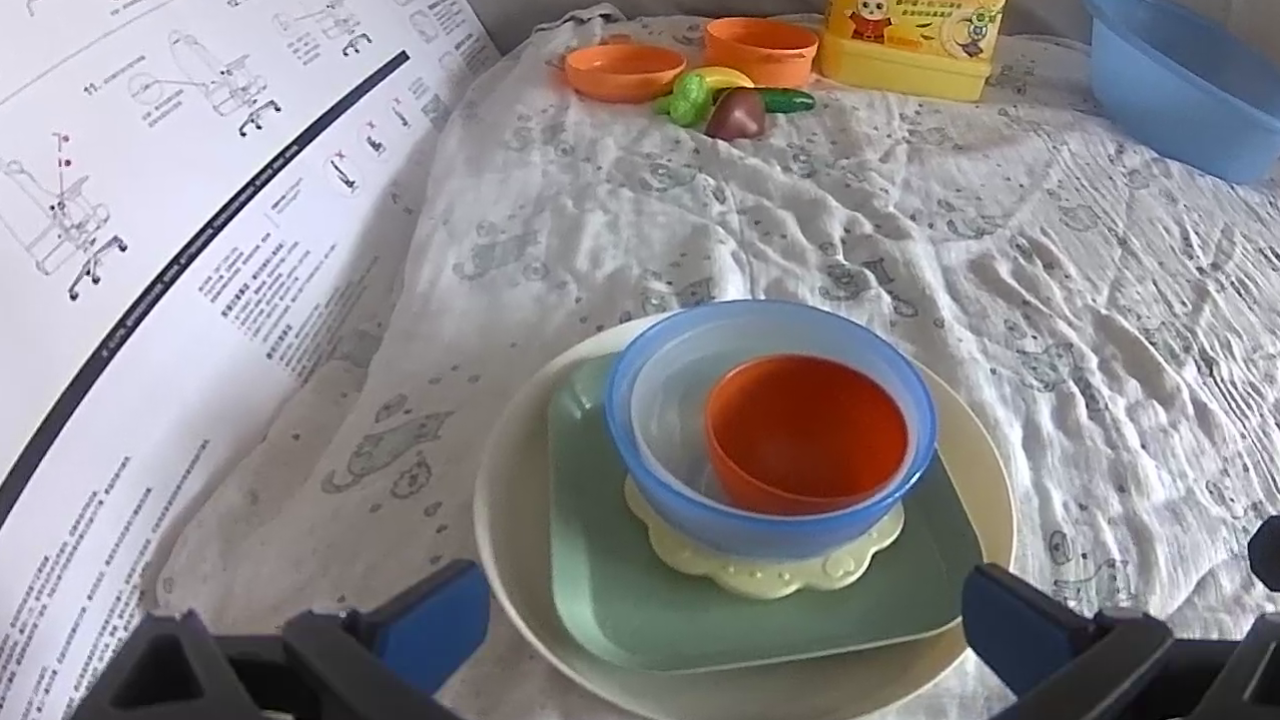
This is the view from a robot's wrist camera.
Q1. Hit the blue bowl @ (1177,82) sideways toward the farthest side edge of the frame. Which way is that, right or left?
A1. left

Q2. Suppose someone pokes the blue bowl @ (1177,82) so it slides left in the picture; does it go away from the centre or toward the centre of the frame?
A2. toward the centre

